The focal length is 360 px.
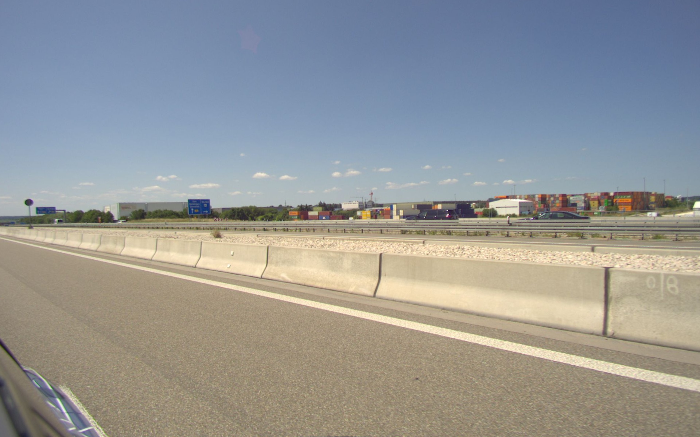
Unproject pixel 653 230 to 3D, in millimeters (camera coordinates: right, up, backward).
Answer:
(15489, -641, -18251)

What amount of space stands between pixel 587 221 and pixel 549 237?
2635 mm

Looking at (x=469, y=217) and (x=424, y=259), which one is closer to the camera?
(x=424, y=259)

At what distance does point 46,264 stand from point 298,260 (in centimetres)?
1094

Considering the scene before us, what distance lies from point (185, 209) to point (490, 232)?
69785 millimetres

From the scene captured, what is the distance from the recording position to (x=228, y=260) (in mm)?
10286

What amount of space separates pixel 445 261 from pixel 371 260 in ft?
4.99

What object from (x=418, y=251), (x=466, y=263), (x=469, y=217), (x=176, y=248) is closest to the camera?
(x=466, y=263)

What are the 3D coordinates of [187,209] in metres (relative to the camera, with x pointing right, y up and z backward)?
(-33.83, 1.53, -78.45)

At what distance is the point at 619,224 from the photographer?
19323 mm

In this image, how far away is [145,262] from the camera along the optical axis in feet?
43.5

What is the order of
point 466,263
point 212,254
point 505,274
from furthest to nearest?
point 212,254 → point 466,263 → point 505,274

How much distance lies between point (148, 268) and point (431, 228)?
63.9 ft

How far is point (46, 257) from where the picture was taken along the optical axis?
1629cm

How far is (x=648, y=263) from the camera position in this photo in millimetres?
5179

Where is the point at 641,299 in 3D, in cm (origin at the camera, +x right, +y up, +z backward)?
(350, -94, -429)

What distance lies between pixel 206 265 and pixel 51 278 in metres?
3.95

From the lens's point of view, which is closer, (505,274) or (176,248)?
(505,274)

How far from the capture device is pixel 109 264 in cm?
1268

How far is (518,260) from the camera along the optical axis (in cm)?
527

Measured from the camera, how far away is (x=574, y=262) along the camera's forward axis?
5.35 m

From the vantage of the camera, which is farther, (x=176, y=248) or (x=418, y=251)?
(x=176, y=248)

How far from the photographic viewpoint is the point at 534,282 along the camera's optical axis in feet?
16.7
